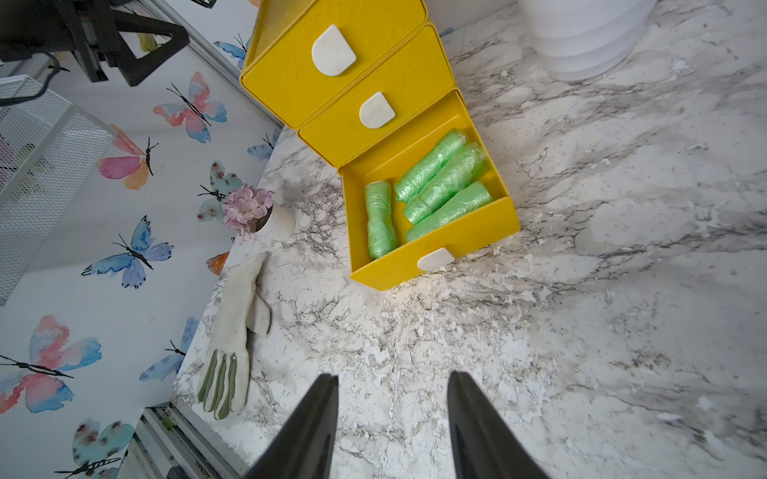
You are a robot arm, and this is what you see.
[INFO] the small pink flower pot located at (x=249, y=207) horizontal offset from tool tip: 229 millimetres left.
[INFO] jaw tips to the small pink flower pot located at (x=249, y=207) forward along the tool axis: 354 millimetres.
[INFO] the bottom drawer located at (x=390, y=270) sideways correction: 4 millimetres right.
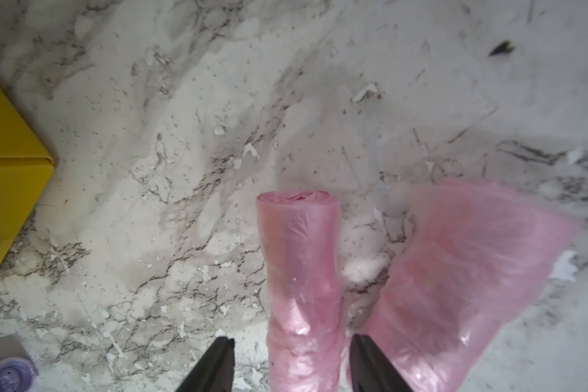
[INFO] the pink roll located at (x=301, y=292) horizontal offset from tool tip: 6 millimetres right.
[INFO] jaw tips to the pink roll located at (x=301, y=292) forward along the tool axis: 19 millimetres.
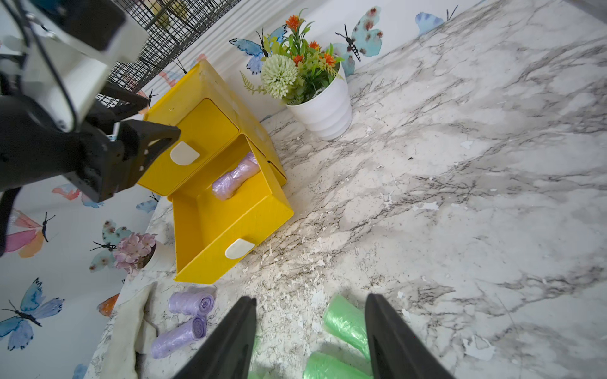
[INFO] the yellow drawer chest located at (x=203, y=85) horizontal offset from tool tip: 169 millimetres left.
[INFO] jaw tips to the green rolls located at (x=347, y=323) forward along the tool axis: 99 millimetres.
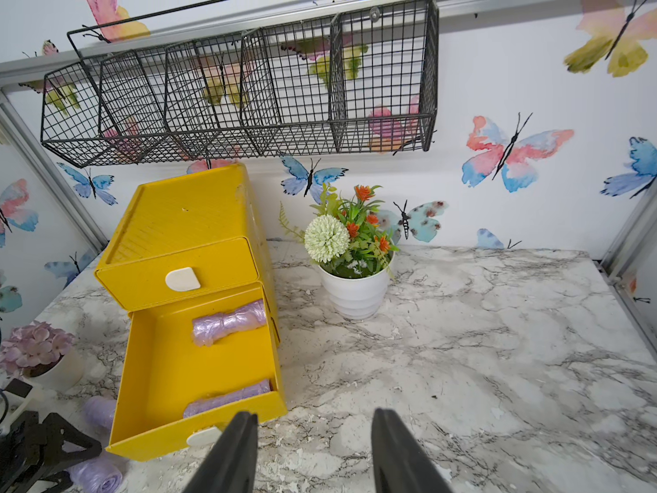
[INFO] the pulled-out drawer located at (x=156, y=439) horizontal offset from tool tip: 161 millimetres left.
[INFO] jaw tips to the pulled-out drawer located at (x=156, y=439) forward along the tool axis: 137 millimetres.
